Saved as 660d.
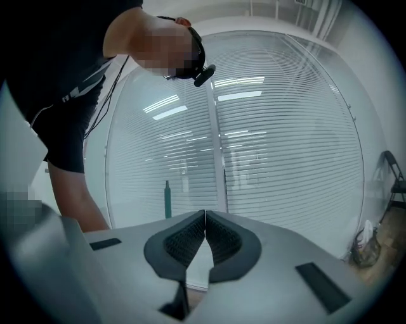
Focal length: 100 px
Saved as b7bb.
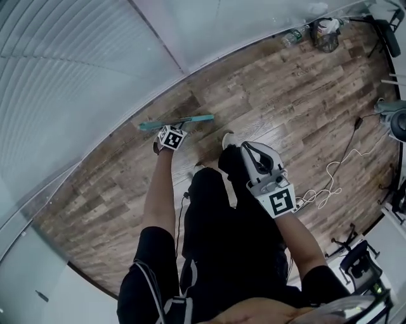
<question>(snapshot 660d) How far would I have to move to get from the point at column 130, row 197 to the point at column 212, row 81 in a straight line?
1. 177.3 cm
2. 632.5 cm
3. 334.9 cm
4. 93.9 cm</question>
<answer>4.</answer>
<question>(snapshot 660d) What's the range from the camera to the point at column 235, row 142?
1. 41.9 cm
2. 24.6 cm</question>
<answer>1.</answer>
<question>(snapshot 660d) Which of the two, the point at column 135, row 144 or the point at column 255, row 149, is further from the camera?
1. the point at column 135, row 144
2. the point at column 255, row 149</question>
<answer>1.</answer>
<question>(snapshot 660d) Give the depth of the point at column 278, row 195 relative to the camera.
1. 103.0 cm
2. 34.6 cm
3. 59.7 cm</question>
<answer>2.</answer>
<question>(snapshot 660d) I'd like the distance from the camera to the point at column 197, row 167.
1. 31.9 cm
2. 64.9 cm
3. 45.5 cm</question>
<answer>3.</answer>
